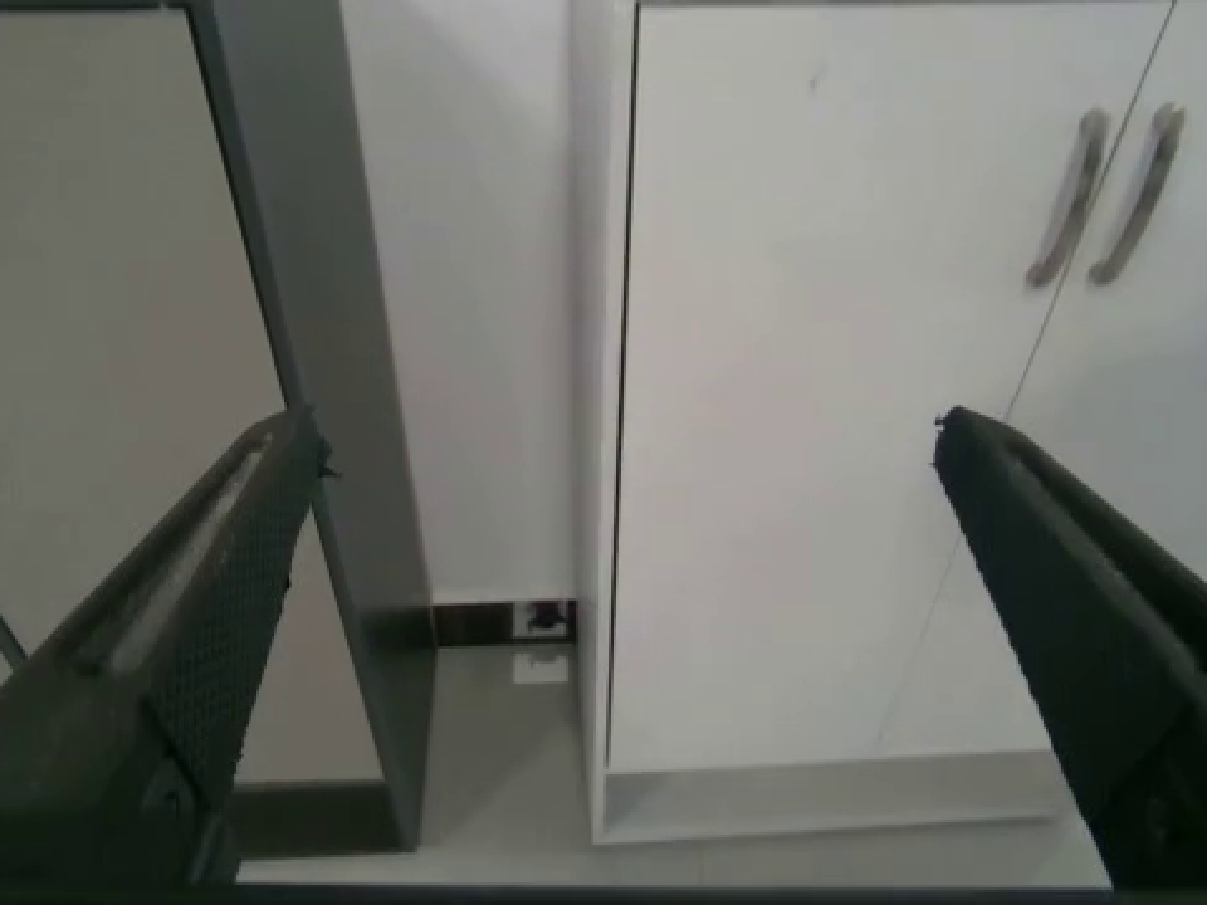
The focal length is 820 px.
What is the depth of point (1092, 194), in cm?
38.9
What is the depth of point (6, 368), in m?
0.420
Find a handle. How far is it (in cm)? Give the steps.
Location: (1064, 230)
Opposite edges: (1044, 284), (1103, 113)
Size in the image = sqrt((1103 - 1044)**2 + (284 - 113)**2) = 181 px
Real size ~ 8.1 cm
Distance = focal length * real size / size in the image = 820 * 8.1 / 181 = 36.7 cm
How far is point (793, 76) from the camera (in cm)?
34.9
